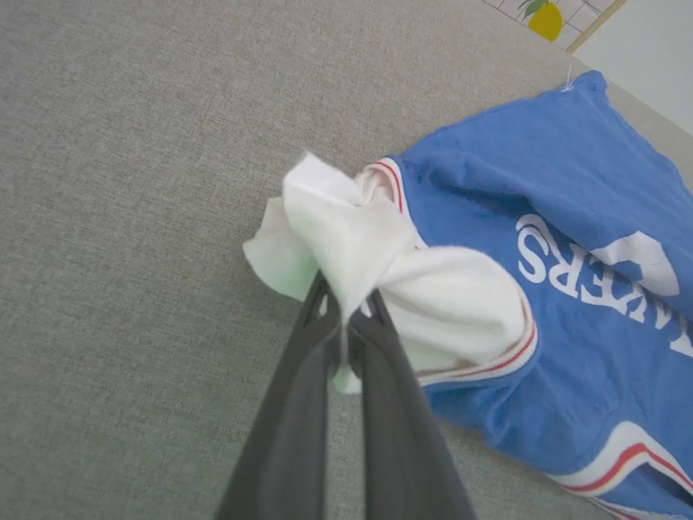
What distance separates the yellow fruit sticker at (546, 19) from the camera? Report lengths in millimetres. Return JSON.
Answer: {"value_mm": 756}
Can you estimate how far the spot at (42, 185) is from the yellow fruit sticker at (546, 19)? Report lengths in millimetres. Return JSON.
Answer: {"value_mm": 980}
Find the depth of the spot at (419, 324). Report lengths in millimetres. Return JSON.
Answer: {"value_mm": 113}
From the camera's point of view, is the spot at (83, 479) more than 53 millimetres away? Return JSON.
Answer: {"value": true}
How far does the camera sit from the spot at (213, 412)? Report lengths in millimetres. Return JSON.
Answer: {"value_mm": 136}
